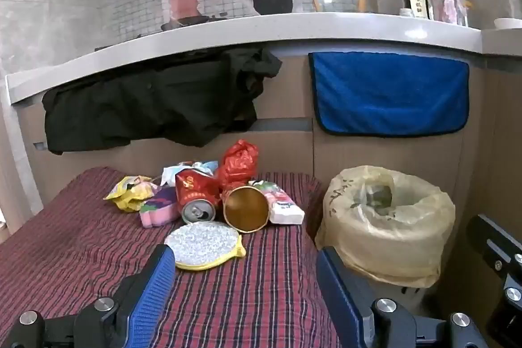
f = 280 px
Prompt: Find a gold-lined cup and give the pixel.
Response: x=245, y=208

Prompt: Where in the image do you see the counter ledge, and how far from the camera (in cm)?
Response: x=243, y=35, 48 centimeters

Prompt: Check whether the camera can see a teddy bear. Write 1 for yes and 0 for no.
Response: 0

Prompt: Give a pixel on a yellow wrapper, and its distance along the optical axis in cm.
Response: x=129, y=193, 48 centimeters

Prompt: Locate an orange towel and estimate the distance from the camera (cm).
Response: Can't see any orange towel

